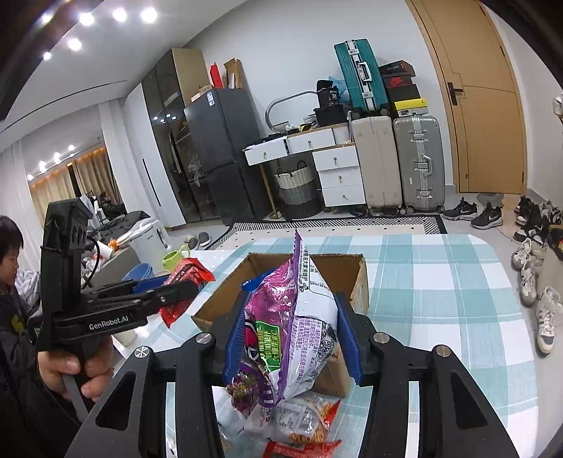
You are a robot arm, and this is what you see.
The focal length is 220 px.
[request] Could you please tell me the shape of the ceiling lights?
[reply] Round
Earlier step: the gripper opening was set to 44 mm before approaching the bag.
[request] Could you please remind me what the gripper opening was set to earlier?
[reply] 44 mm
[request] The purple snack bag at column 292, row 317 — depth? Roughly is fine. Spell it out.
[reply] Ten centimetres.
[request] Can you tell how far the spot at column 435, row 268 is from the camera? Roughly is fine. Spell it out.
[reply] Thirty-four centimetres.
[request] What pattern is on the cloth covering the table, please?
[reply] The cloth has a checked pattern.
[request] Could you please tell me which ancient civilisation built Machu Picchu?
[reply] Machu Picchu was built by the Inca civilisation.
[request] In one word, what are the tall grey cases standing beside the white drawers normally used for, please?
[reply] Travel
